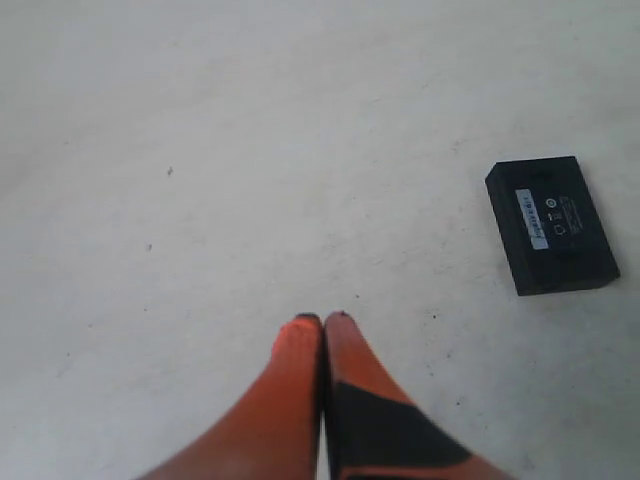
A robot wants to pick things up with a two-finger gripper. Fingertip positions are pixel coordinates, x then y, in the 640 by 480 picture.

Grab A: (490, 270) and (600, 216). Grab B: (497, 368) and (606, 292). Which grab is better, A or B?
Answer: A

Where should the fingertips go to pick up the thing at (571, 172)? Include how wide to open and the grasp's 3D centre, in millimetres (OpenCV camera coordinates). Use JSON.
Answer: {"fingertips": [[475, 226], [607, 219]], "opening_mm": 86, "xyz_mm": [143, 4, 318]}

